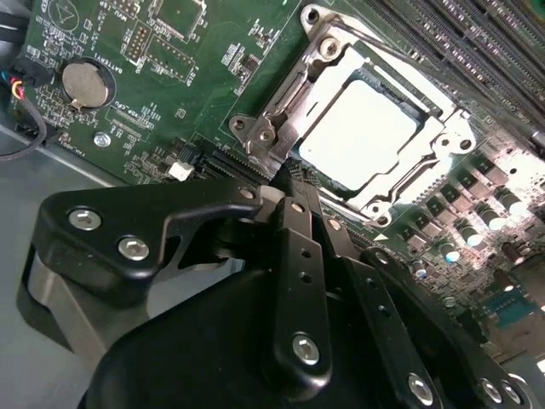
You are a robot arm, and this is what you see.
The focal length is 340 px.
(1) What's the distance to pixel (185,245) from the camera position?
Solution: 9.5 centimetres
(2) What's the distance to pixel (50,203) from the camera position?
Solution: 7.0 centimetres
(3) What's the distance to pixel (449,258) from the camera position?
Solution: 19.0 centimetres
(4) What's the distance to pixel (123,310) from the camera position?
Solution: 6.9 centimetres
